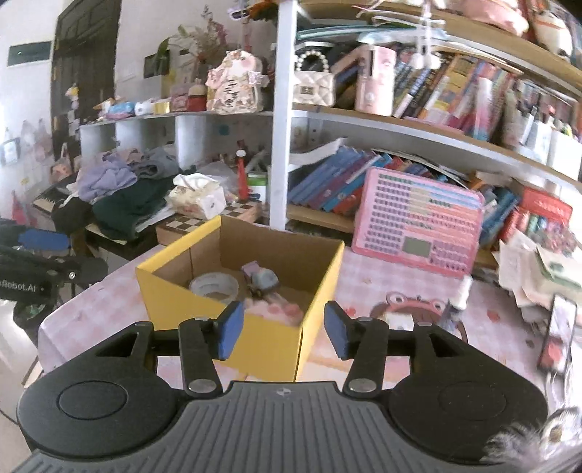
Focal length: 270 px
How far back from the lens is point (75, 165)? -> 159 centimeters
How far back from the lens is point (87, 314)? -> 39 centimeters
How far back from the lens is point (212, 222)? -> 48 centimeters
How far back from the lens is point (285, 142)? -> 64 centimeters
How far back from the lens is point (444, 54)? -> 46 centimeters
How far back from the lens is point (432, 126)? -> 51 centimeters
